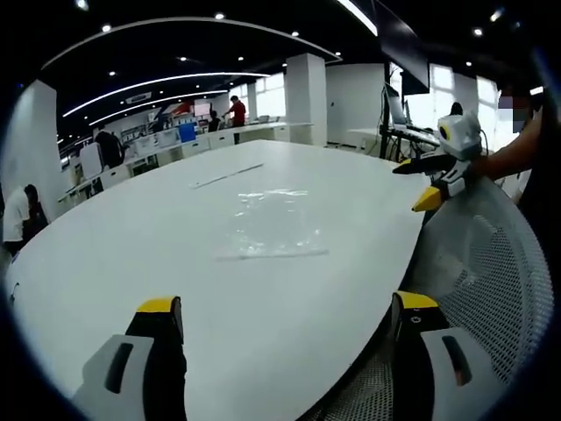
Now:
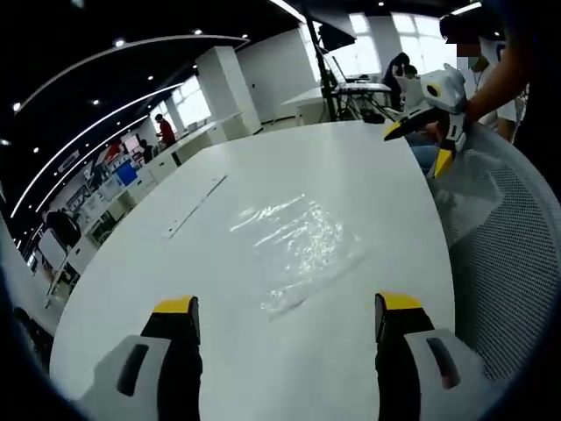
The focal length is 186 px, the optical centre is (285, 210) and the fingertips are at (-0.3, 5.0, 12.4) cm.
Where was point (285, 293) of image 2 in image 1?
[239, 250]
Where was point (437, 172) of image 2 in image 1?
[418, 204]
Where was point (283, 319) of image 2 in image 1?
[227, 264]
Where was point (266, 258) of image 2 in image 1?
[241, 226]
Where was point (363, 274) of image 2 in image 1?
[313, 263]
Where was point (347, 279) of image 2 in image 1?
[296, 260]
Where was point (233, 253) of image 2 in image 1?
[226, 214]
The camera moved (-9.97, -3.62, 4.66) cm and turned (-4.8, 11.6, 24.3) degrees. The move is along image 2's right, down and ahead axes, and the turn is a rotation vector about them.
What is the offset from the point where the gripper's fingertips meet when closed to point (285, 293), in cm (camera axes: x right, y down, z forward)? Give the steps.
In image 1: (239, 250)
Lens distortion: small
Without the rotation = (239, 250) rotated by (4.8, -11.6, -24.3) degrees = (218, 260)
Disparity in x = 218 - 285 = -67 px
Pixels from centre = 218 - 285 = -67 px
Depth = (focal length · move right - pixels from centre · move ahead) / disparity = (186 · (-9.97) - (-67) · 4.66) / (-67) = (-1854.42 - (-312.22)) / (-67) = -1542.2 / (-67) = 23.0 cm
Right of the camera ≈ 0.0 cm
Down from the camera ≈ 11.0 cm
Offset = (right, down, depth) - fingertips = (0.0, 11.0, 23.0) - (-0.3, 5.0, 12.4) = (0.3, 6.0, 10.6) cm
Between the fingers? no
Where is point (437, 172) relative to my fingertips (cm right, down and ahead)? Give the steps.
In image 1: (418, 204)
Lens distortion: too large to triangulate
Estimated depth ≈ 19.6 cm
Right of the camera ≈ 22.0 cm
Down from the camera ≈ -5.5 cm
Offset = (right, down, depth) - fingertips = (22.0, -5.5, 19.6) - (-0.3, 5.0, 12.4) = (22.3, -10.5, 7.2) cm
Between the fingers? no
